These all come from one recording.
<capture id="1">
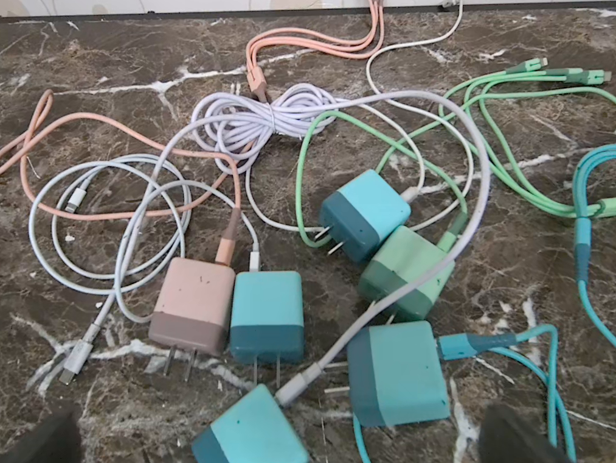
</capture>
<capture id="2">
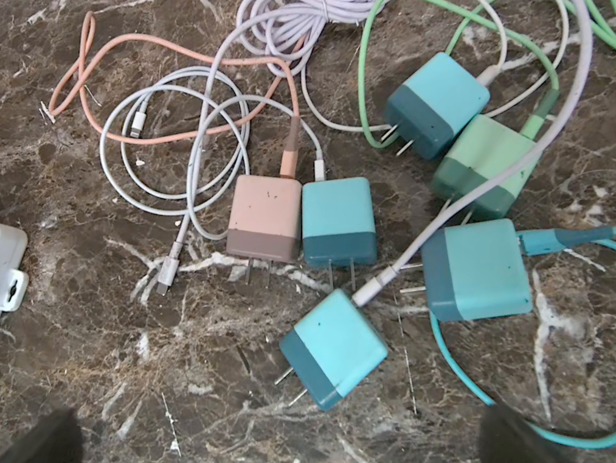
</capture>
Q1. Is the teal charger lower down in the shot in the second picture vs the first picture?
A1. no

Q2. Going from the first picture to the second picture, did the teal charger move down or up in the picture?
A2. up

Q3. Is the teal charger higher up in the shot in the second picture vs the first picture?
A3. yes

